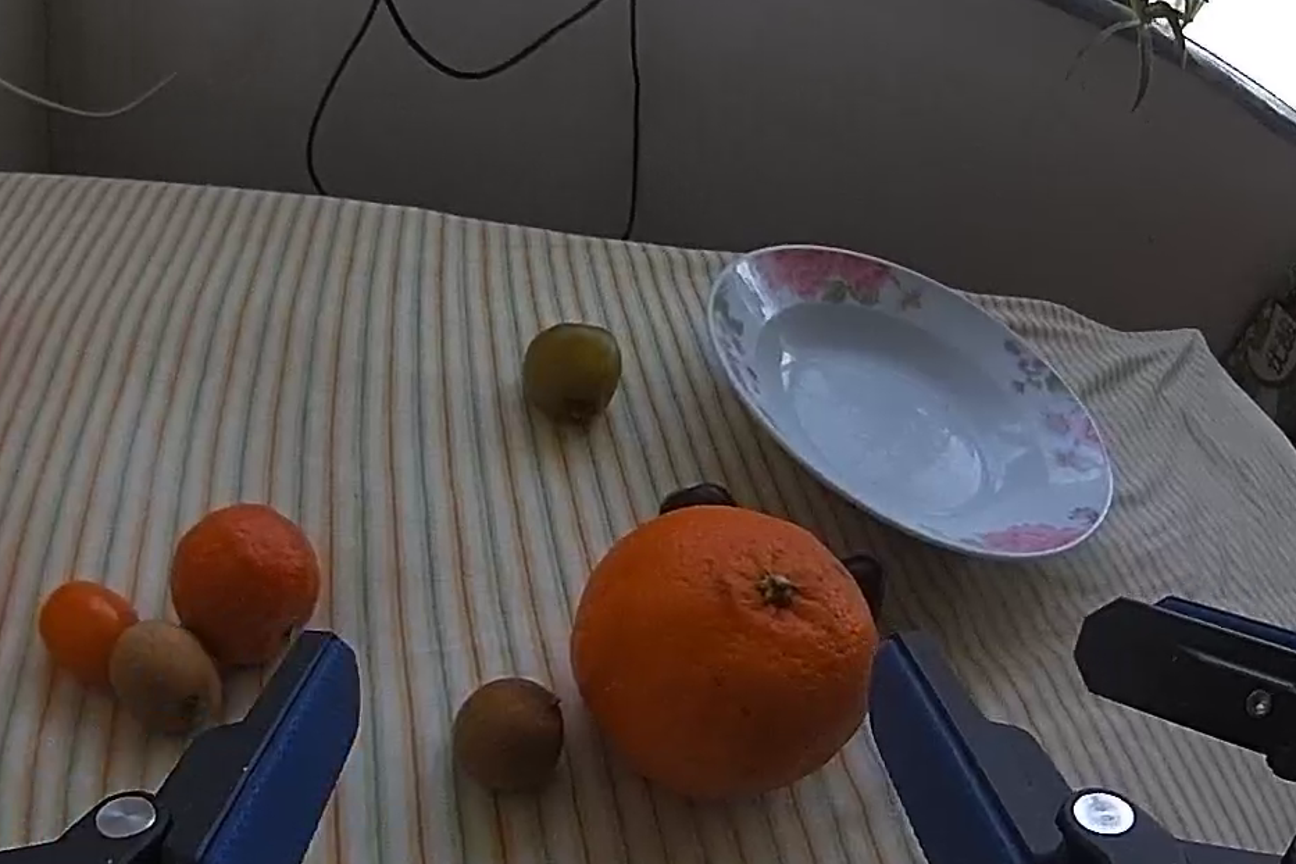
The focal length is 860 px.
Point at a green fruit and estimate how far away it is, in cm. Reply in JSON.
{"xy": [574, 370], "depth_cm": 27.9}
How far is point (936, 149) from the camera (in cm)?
60.7
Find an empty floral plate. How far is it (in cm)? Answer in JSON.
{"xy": [910, 397], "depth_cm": 35.0}
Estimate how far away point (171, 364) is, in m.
0.261
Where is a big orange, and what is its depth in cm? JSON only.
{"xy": [723, 645], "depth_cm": 17.1}
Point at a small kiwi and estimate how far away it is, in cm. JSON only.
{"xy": [507, 734], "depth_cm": 17.9}
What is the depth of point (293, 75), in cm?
49.1
